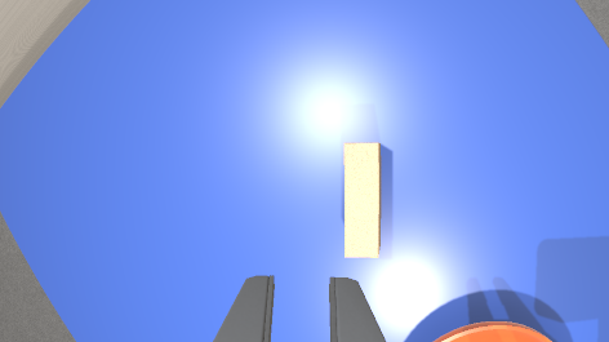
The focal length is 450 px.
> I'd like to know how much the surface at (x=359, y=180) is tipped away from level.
0 degrees.
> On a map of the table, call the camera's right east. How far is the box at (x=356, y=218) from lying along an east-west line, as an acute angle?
89 degrees.
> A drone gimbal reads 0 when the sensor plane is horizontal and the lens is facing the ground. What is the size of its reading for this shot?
12 degrees.
